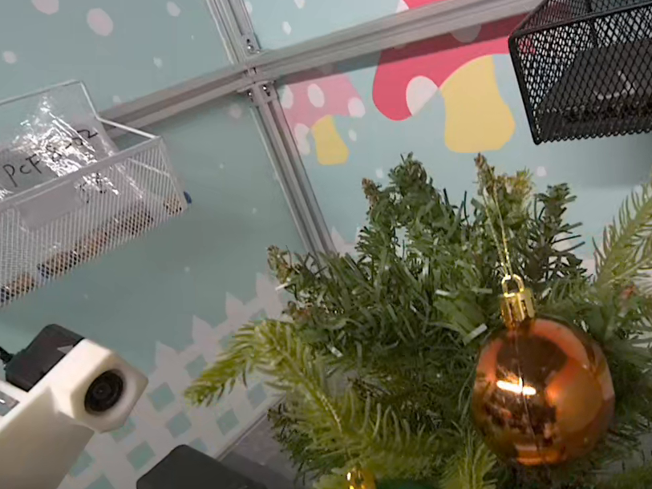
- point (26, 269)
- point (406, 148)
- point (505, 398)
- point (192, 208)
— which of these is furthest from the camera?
point (192, 208)

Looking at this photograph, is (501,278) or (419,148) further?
(419,148)

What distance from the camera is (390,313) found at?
0.703ft

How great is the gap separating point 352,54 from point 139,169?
0.283m

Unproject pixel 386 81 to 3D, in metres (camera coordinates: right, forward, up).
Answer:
(0.087, 0.747, 0.201)

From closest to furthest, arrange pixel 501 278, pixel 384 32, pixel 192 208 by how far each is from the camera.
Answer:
pixel 501 278, pixel 384 32, pixel 192 208

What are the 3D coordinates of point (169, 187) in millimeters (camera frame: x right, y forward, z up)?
(-166, 672, 55)

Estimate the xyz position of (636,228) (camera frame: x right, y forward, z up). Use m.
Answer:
(0.129, 0.204, 0.007)

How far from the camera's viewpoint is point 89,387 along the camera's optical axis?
0.268 m

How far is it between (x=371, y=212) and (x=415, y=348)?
0.066 metres

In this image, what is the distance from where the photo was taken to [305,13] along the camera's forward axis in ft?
2.636

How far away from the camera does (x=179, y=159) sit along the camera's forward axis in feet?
2.785

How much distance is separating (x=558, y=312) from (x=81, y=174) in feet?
1.700

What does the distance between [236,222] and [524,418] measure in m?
0.785

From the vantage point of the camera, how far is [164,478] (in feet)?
2.263

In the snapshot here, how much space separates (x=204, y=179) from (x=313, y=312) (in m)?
0.677

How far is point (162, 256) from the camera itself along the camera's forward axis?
2.728 feet

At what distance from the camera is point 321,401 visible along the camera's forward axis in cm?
17.7

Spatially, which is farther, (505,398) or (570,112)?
(570,112)

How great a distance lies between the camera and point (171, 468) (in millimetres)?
702

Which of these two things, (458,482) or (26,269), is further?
(26,269)

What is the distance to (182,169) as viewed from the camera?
0.853m

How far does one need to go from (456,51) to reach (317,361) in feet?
1.804
